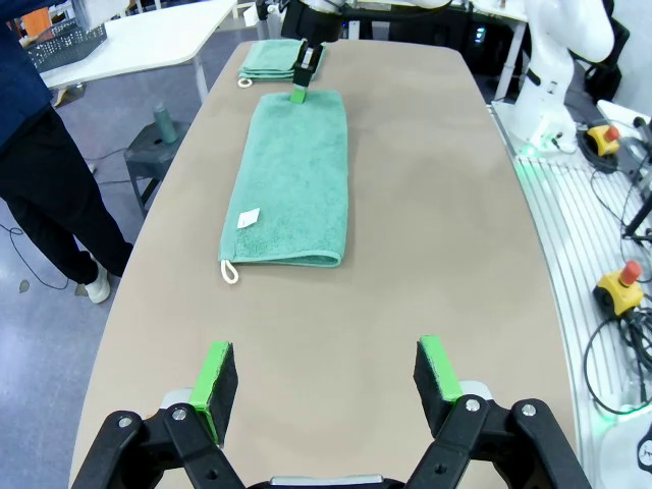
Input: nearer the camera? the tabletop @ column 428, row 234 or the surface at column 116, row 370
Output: It's the surface at column 116, row 370.
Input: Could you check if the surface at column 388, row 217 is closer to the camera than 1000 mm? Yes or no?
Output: Yes.
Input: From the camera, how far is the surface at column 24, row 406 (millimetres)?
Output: It's roughly 1124 mm from the lens.
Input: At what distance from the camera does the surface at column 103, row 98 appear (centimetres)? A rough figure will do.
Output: I'd say 243 cm.
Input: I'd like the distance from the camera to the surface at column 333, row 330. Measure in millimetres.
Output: Maybe 424 mm.
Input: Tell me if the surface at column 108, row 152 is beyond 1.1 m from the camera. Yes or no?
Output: Yes.
